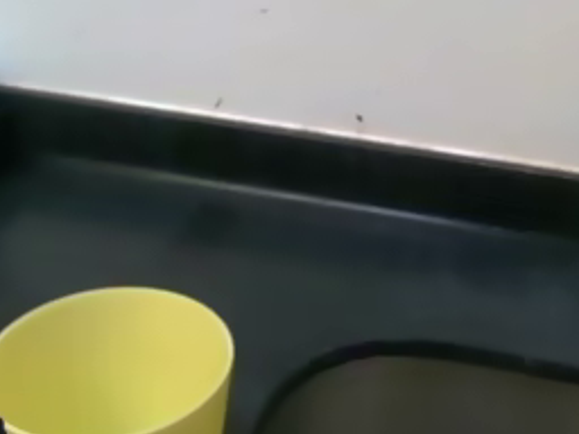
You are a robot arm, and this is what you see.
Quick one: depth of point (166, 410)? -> I'd estimate 0.277 meters.
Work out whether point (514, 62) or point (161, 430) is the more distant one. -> Looks like point (514, 62).
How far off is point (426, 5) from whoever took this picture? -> Approximately 0.467 meters.
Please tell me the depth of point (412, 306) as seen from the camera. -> The camera is 0.410 meters from point (412, 306).
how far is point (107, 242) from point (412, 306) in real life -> Approximately 0.186 meters.
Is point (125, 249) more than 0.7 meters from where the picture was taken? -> No.
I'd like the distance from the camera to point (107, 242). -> 0.458 meters from the camera.
